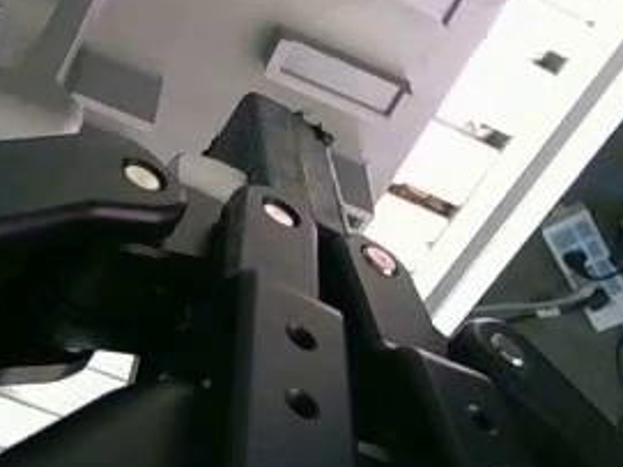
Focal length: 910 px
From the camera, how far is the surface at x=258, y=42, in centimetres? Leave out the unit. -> 35.9
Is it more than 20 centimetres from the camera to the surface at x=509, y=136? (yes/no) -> Yes
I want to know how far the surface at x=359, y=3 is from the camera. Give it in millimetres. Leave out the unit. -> 352
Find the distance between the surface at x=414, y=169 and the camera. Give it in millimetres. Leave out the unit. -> 404
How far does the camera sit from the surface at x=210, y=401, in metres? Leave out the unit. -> 0.088
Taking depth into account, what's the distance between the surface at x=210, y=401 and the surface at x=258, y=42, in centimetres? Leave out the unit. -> 28.7
